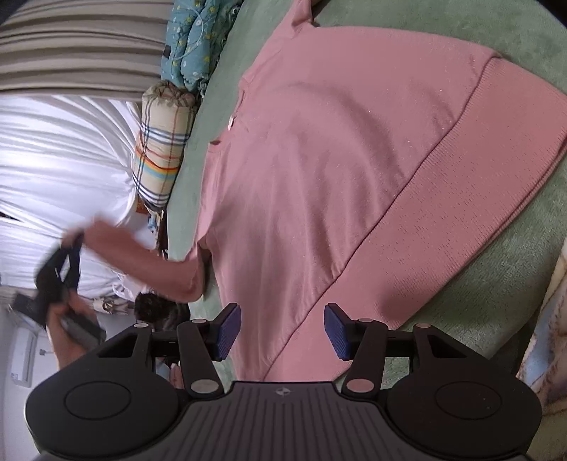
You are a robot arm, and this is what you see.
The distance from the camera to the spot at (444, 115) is 143 mm.
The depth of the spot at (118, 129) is 1441 mm.
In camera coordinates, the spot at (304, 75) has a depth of 307 mm.
